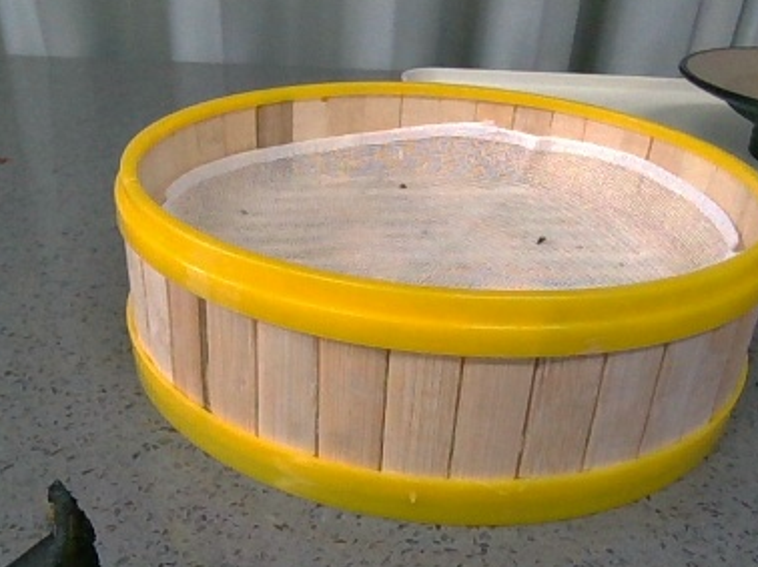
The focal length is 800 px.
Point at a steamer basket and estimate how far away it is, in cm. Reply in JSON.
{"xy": [412, 401], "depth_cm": 19.6}
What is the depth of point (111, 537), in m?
0.204
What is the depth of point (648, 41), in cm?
69.7
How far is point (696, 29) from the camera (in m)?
0.690
